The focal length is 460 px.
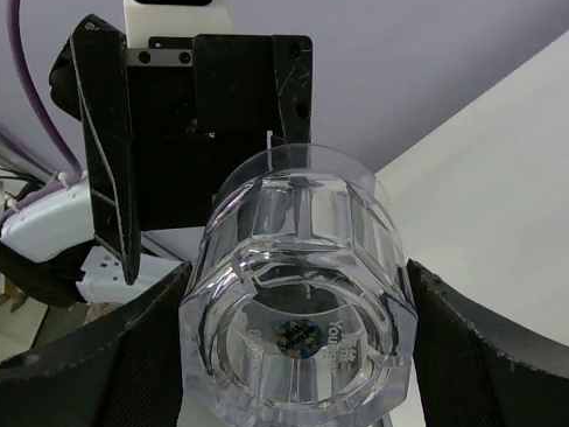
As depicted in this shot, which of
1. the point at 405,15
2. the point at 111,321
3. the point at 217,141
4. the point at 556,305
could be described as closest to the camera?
the point at 111,321

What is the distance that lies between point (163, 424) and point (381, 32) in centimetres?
68.0

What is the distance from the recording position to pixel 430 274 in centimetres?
13.2

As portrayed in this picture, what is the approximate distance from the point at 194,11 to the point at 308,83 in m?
0.073

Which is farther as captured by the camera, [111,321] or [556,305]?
[556,305]

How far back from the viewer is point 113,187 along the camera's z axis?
0.645ft

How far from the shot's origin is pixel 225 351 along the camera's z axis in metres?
0.124

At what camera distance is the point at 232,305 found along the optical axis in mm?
120

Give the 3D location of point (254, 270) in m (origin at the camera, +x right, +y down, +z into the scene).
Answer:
(-0.007, 0.014, 0.117)

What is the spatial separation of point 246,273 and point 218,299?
0.010 m

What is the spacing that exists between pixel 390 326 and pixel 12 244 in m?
0.478

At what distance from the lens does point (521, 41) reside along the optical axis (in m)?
0.701

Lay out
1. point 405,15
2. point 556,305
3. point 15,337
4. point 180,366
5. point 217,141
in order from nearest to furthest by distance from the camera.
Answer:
point 180,366, point 217,141, point 556,305, point 405,15, point 15,337

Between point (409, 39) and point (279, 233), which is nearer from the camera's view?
point (279, 233)

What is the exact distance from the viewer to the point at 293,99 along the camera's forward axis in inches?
9.00

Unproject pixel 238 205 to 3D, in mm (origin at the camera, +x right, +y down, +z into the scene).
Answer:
(-15, -2, 149)

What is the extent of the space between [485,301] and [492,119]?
0.953ft

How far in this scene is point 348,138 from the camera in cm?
78.7

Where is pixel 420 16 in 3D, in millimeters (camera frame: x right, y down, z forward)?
(204, -295, 669)

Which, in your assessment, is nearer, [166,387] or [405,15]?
[166,387]

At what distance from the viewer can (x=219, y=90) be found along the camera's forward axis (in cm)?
23.7

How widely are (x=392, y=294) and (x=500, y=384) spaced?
0.150 ft

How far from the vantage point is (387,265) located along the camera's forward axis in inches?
4.96
